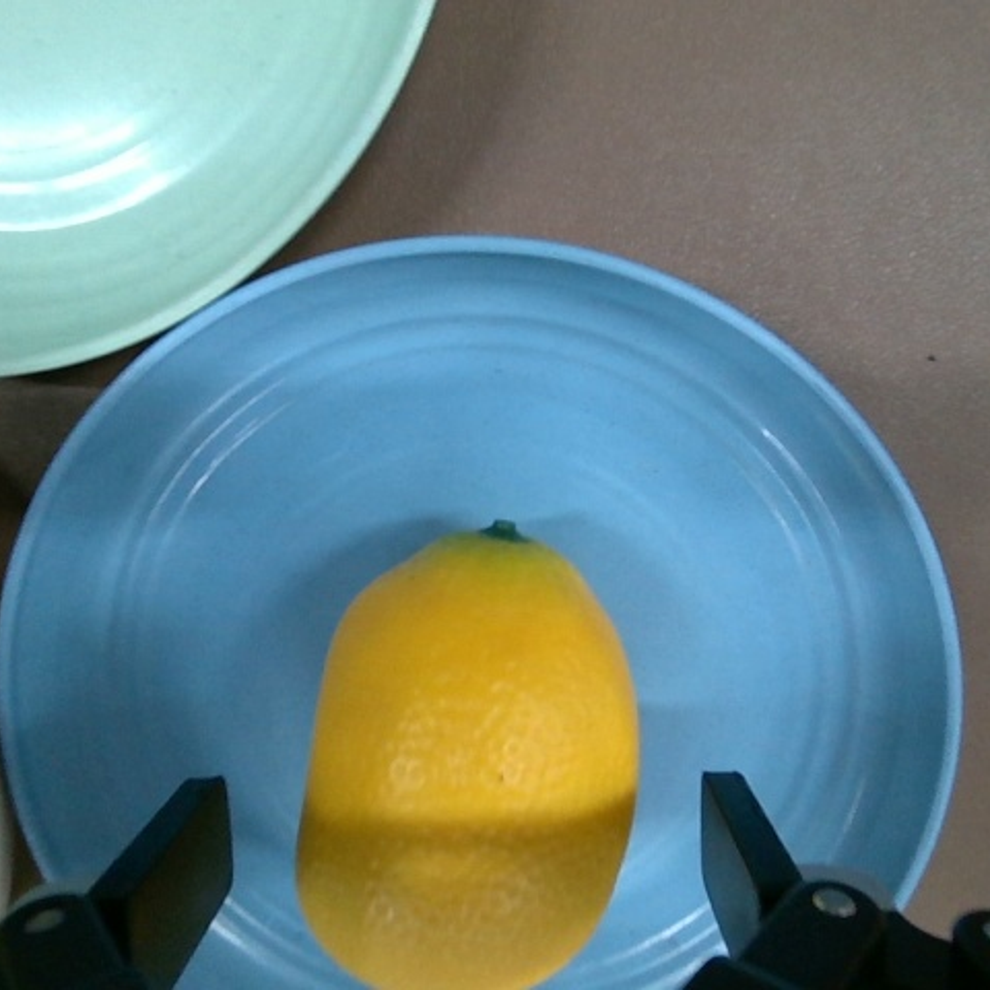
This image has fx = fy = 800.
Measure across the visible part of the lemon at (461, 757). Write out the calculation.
Real size ≈ 5.4 cm
Opposite edges: (315, 736), (635, 783)
Size in pixels = √((635 − 315)² + (783 − 736)²) = 323 px
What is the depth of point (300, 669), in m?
0.18
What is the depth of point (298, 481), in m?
0.17
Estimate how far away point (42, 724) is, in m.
0.17
